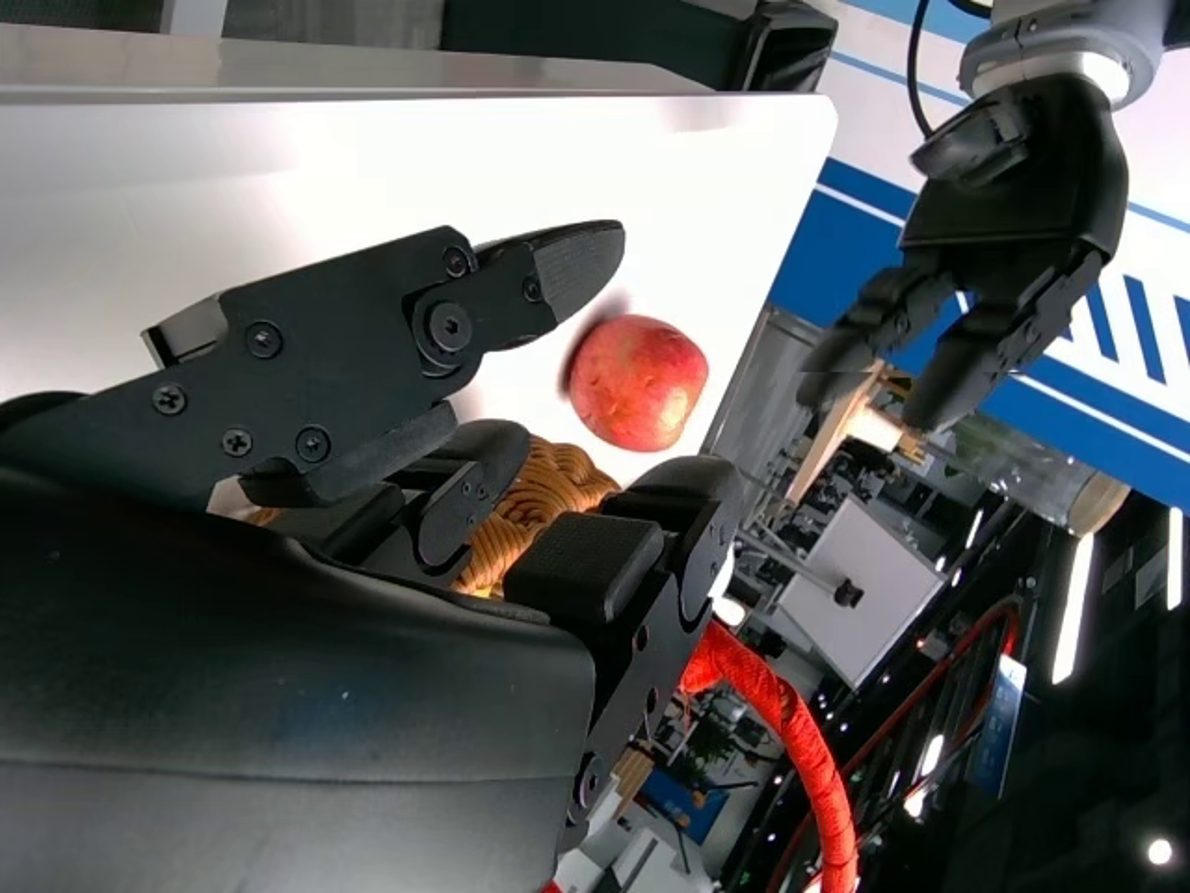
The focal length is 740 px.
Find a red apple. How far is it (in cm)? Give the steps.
Location: (638, 373)
Edge pixels: (577, 352), (692, 409)
Span in the image = sqrt((692 - 577)^2 + (409 - 352)^2) = 128 px
Actual span: about 6.9 cm
Depth = focal length * actual span / span in the image = 740 * 6.9 / 128 = 39.9 cm
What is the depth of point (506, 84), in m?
0.24
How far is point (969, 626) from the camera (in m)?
5.55
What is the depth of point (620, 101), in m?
0.29
